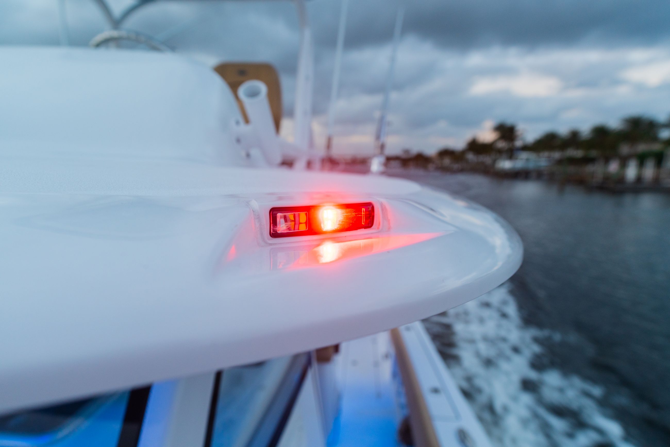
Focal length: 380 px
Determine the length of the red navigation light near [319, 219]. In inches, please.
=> It measures roughly 5in.
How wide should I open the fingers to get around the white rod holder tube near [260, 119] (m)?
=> About 0.06m across.
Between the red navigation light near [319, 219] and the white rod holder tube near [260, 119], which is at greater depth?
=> The more distant is the white rod holder tube.
